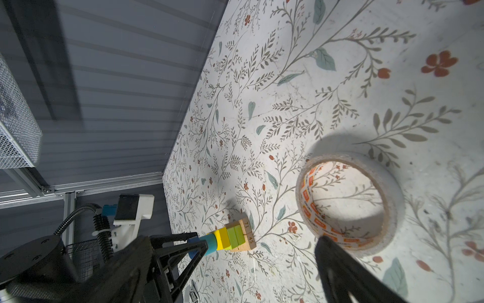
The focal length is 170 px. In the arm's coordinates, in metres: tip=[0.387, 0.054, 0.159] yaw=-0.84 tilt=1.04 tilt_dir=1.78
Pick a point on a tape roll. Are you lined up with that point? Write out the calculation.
Tape roll: pixel (368, 195)
Where the gripper would land if it went straight down: (348, 197)
Error right in the picture: about 0.018 m
Error up in the picture: about 0.007 m
Picture right, in the arm's axes = (cos(yaw), sin(yaw)) = (cos(-0.84), sin(-0.84)) = (0.667, -0.745)
Picture up, in the arm's axes = (-sin(yaw), cos(yaw)) = (0.745, 0.667)
Move = error right * picture right + error up * picture up = 0.018 * (0.667, -0.745) + 0.007 * (0.745, 0.667) = (0.017, -0.009) m
Target = tip + move = (0.387, 0.054) + (0.017, -0.009) = (0.404, 0.045) m
Distance to move = sqrt(0.017^2 + (-0.009)^2) = 0.019 m
Lined up (within 0.02 m)? 0.019 < 0.02, so yes
